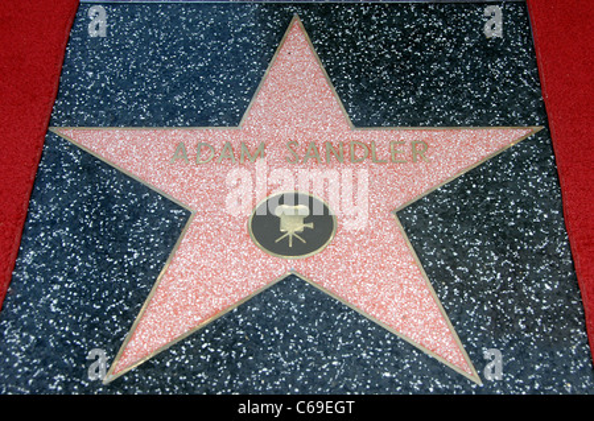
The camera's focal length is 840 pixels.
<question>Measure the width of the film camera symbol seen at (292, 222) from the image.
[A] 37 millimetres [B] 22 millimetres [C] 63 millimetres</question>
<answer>C</answer>
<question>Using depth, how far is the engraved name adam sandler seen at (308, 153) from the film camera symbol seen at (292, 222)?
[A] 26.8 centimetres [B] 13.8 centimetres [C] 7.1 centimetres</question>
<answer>B</answer>
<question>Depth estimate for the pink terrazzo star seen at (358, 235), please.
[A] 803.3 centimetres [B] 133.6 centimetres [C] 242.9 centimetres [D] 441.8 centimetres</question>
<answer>B</answer>
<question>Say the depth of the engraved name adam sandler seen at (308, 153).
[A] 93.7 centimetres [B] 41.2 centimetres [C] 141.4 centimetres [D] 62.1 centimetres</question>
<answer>C</answer>
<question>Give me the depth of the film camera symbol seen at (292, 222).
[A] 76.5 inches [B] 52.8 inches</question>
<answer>B</answer>
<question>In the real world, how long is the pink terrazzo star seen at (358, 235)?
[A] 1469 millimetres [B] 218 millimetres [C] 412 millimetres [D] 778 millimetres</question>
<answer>D</answer>
